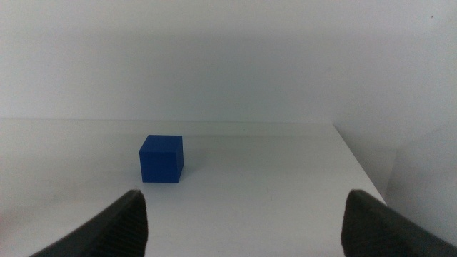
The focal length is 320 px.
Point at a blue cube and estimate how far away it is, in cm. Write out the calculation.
Location: (161, 150)
Endpoints: (161, 135), (161, 182)
Size in pixels = 182 − 135 = 47 px
True size ≈ 6.8 cm
Distance = focal length × true size / size in pixels = 320 × 6.8 / 47 = 46.3 cm
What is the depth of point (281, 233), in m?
0.371
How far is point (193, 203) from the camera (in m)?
0.421
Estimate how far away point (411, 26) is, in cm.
57.6
